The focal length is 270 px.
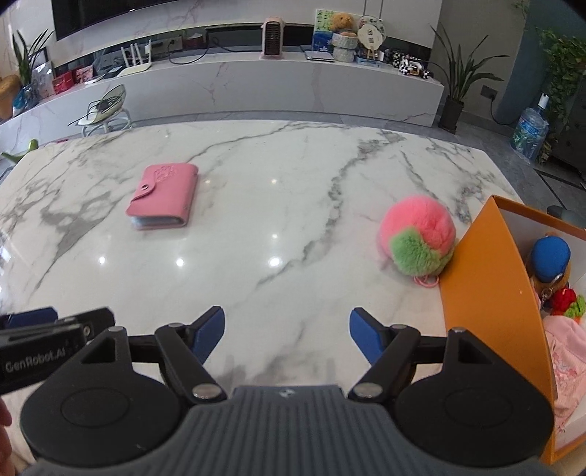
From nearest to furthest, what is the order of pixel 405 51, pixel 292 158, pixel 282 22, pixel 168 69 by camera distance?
pixel 292 158 → pixel 282 22 → pixel 168 69 → pixel 405 51

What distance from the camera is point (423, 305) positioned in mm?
254

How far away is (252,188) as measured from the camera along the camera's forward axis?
1.149 ft

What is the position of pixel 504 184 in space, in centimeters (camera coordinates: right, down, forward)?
(44.0, -12.8, 42.1)

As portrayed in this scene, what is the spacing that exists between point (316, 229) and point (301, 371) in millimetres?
160

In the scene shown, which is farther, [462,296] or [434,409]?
[462,296]

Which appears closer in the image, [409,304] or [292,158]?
[409,304]

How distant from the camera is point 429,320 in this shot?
24.3 cm

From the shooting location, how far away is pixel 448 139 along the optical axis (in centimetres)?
141.0

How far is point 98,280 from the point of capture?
25.0 cm

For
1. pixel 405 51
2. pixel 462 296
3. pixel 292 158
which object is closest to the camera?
pixel 462 296

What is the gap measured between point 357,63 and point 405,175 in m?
1.269

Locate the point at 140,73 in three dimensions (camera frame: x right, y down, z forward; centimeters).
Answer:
(-80.8, -95.2, 111.9)

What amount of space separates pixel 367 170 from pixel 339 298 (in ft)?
0.737

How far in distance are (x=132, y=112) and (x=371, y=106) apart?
1411mm

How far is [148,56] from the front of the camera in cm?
119.3

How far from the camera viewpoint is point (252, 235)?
11.79 inches

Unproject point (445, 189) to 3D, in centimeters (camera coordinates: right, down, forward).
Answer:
(25.2, -9.1, 38.1)

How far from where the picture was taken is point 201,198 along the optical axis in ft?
1.098

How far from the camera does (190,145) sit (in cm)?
41.4

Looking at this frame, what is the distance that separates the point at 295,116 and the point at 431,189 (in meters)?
1.208

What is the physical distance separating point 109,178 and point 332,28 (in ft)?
4.806

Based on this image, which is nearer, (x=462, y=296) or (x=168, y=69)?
(x=462, y=296)
